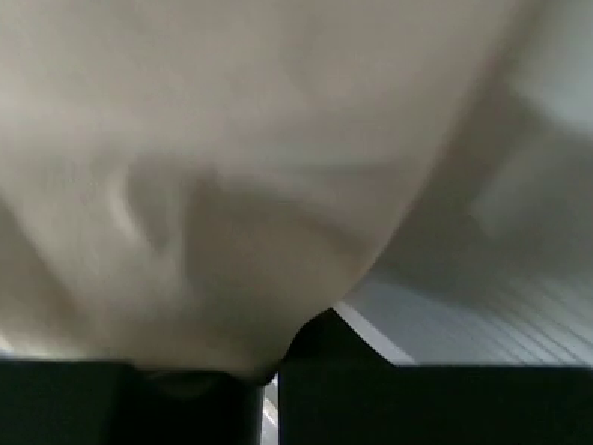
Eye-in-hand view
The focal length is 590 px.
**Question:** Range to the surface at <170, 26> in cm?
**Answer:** 9.0 cm

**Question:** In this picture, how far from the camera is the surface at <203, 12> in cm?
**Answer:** 8.8 cm

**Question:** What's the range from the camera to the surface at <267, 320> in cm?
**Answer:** 9.4 cm

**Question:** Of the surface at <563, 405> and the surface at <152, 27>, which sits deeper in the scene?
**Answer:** the surface at <152, 27>

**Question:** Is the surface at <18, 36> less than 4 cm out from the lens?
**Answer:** no

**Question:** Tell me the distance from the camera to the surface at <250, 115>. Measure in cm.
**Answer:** 9.3 cm

